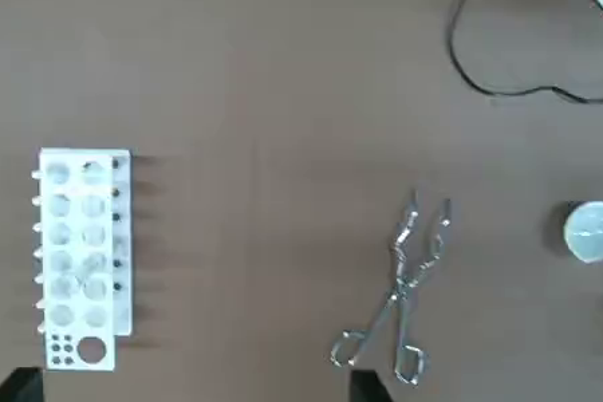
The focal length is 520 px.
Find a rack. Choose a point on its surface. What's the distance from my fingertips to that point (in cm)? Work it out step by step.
Where the fingertips would meet: pixel (199, 377), depth ≈ 15.6 cm
Rack: pixel (82, 260), depth ≈ 51.7 cm
Forward = object depth − fingertip depth = 51.7 − 15.6 = 36.1 cm
Right of the fingertips ≈ -13.6 cm
Down from the fingertips ≈ 0.1 cm
Total distance = √(forward² + right² + down²) = √(36.1² + (-13.6)² + 0.1²) = 38.6 cm
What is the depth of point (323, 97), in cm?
58.2
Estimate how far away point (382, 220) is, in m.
0.603
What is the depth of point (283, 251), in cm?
61.1
